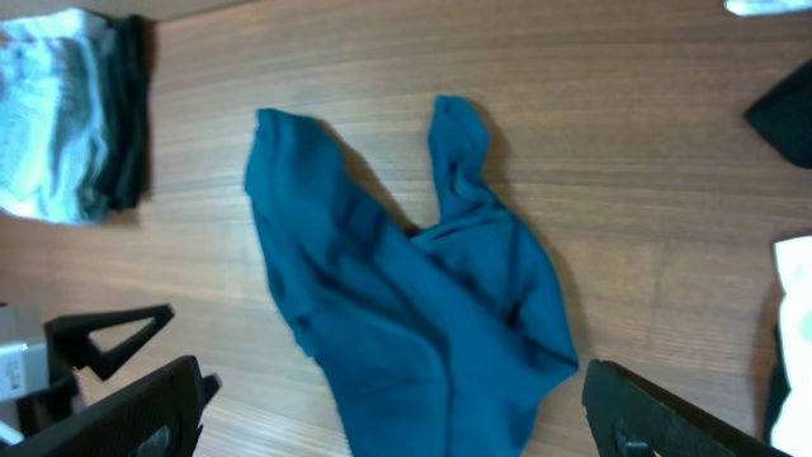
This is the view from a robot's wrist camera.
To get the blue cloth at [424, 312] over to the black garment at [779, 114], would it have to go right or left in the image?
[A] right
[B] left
[A] right

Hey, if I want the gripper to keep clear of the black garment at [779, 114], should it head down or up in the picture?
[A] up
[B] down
[B] down

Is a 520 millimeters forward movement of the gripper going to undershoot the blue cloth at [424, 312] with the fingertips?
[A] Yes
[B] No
[B] No

